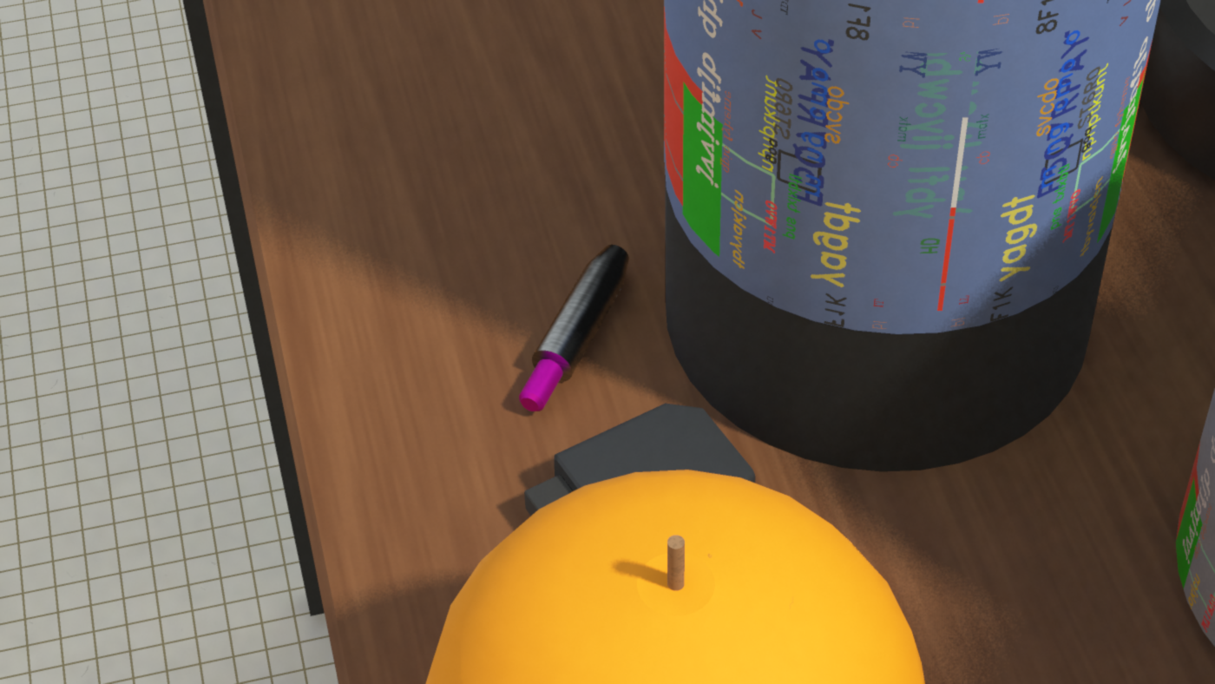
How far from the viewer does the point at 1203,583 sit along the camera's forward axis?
394 mm

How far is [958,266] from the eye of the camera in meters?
0.390

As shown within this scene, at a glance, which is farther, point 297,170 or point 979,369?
point 297,170

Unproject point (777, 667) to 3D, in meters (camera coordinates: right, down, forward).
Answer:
(0.024, 0.047, 0.318)

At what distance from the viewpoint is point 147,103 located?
1.830 metres

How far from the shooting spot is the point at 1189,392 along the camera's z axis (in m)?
0.444

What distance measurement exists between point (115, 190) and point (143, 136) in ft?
0.211

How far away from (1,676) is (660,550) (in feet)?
3.969

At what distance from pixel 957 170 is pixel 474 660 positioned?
0.386 ft

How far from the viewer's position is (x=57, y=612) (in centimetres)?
148.6

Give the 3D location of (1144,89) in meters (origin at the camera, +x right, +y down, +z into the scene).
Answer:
(0.120, -0.056, 0.493)

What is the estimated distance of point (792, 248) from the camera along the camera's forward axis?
39.4 centimetres

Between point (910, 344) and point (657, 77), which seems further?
point (657, 77)

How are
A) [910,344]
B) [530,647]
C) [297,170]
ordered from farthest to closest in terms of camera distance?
[297,170] > [910,344] > [530,647]

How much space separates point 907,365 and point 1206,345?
0.263 ft

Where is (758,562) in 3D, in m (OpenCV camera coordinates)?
(0.022, 0.033, 0.329)

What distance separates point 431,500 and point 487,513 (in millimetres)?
11

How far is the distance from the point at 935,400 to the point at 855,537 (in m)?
0.030

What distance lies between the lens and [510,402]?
446mm

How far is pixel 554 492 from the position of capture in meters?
0.419

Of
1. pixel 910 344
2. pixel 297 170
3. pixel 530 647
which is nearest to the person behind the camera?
pixel 530 647

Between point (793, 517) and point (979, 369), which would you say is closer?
point (793, 517)

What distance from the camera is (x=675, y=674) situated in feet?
1.037
